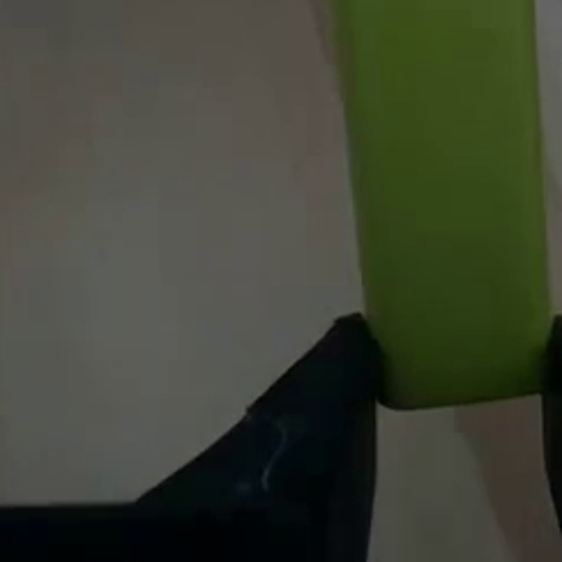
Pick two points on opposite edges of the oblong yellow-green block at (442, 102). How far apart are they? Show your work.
True size ≈ 2.3 cm
Edges: (345, 109), (536, 96)
Size in the image = √((536 − 345)² + (109 − 96)²) = 191 px
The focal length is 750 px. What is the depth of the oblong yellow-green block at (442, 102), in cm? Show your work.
Depth = focal length × true size / size in the image = 750 × 2.3 / 191 = 9.0 cm
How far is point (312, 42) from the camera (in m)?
0.222
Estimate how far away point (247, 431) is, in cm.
7.0
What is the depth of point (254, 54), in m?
0.216
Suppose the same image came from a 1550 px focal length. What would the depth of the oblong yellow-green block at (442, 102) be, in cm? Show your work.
Depth = focal length × true size / size in the image = 1550 × 2.3 / 191 = 18.7 cm
